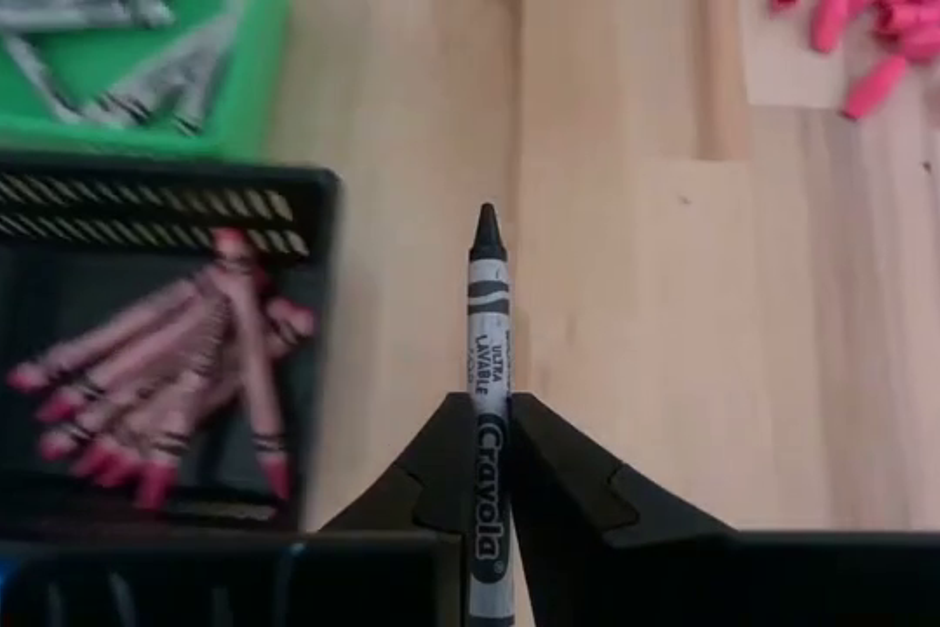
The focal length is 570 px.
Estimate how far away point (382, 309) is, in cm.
21.1
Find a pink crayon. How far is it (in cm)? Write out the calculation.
Pixel: (80, 350)
Endpoints: (13, 385), (200, 286)
Apparent size = sqrt((200 - 13)^2 + (385 - 286)^2) = 212 px
Actual size ≈ 7.3 cm
Depth = focal length * actual size / apparent size = 570 * 7.3 / 212 = 19.6 cm
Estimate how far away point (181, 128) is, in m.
0.214
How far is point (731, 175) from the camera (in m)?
0.223
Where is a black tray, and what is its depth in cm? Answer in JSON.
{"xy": [84, 229], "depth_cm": 20.1}
